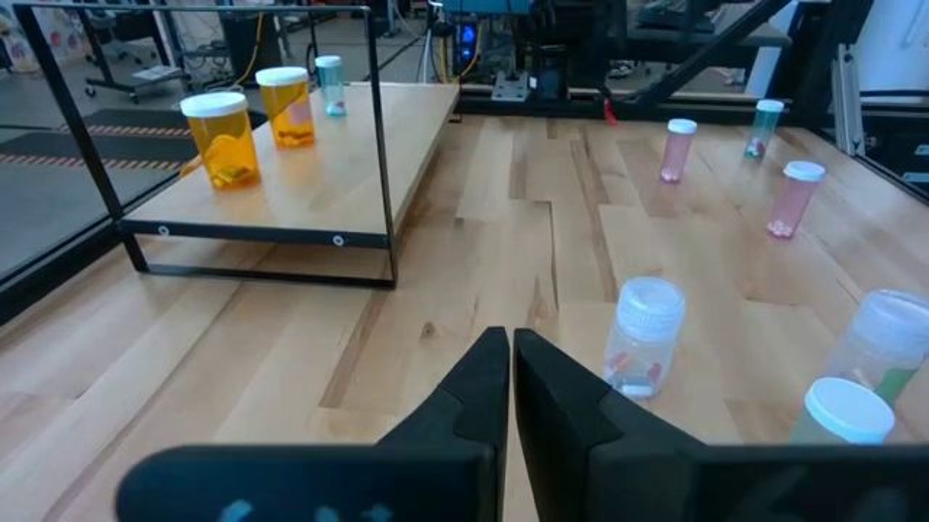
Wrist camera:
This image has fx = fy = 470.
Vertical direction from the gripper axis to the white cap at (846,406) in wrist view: down
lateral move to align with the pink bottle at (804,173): 247 millimetres to the right
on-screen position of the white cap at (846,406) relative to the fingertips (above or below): below
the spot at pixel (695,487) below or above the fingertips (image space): below
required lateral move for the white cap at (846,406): right
